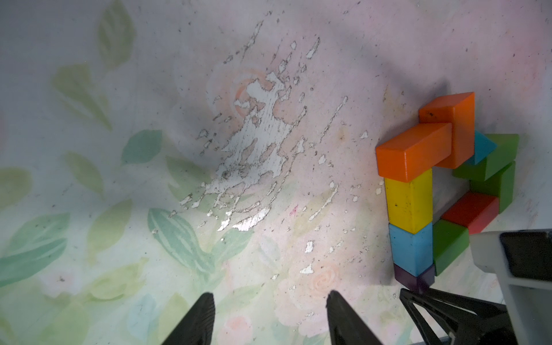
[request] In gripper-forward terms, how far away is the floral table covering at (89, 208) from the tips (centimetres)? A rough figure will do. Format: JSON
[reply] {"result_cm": 3}
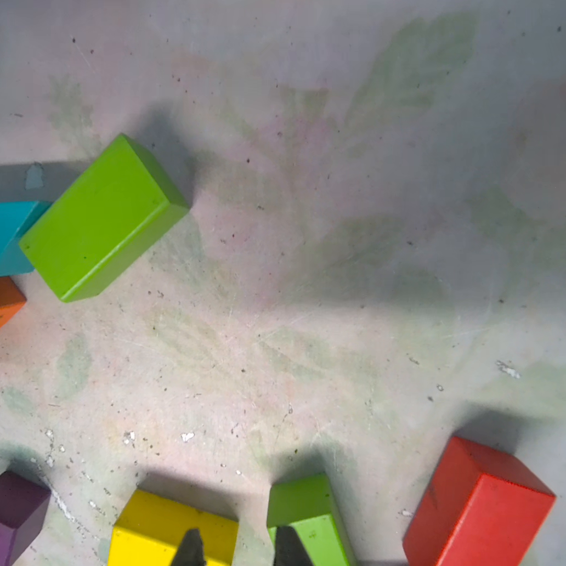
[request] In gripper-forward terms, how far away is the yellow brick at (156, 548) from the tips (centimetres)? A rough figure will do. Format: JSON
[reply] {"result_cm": 5}
